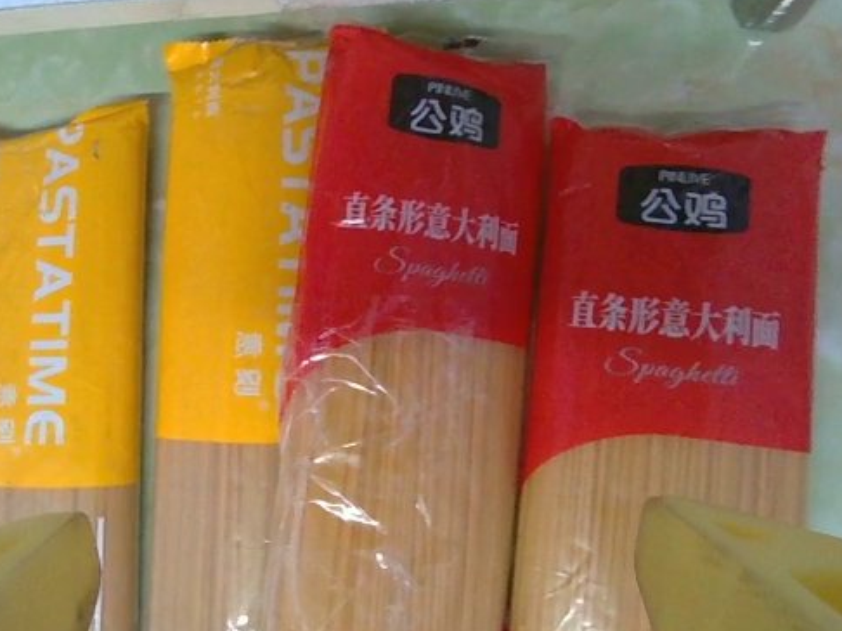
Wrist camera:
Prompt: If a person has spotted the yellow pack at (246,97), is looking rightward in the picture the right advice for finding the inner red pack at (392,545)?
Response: yes

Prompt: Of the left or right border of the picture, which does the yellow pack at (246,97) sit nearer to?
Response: left

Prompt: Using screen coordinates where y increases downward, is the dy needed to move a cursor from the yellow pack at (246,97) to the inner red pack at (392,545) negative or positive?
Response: positive

